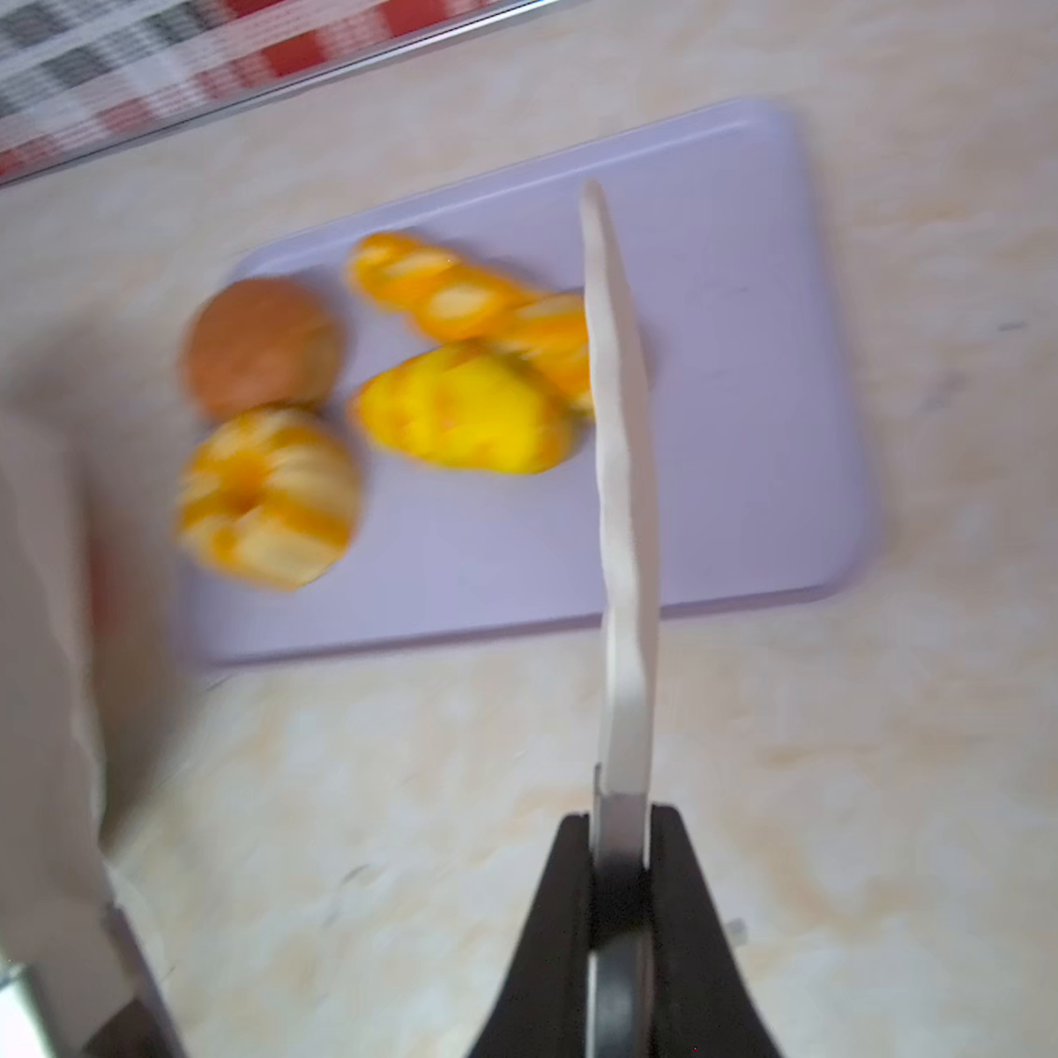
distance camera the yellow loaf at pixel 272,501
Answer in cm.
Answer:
The yellow loaf at pixel 272,501 sits 29.7 cm from the camera.
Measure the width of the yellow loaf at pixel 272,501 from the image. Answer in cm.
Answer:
The yellow loaf at pixel 272,501 is approximately 9.1 cm in width.
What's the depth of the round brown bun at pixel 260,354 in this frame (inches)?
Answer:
The round brown bun at pixel 260,354 is at a depth of 13.0 in.
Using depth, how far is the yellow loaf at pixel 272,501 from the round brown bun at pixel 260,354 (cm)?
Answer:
As the crow flies, the yellow loaf at pixel 272,501 to the round brown bun at pixel 260,354 is 8.7 cm.
